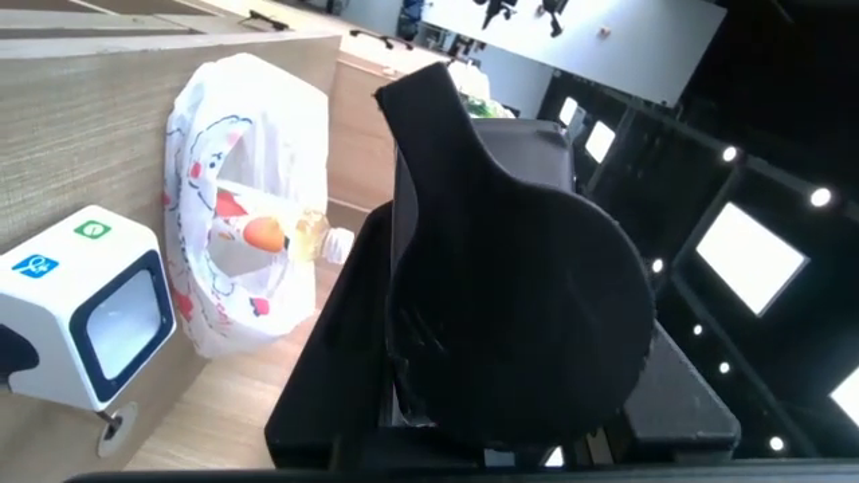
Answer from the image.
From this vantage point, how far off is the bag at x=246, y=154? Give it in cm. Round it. 51 centimeters
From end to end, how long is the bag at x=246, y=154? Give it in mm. 315 millimeters
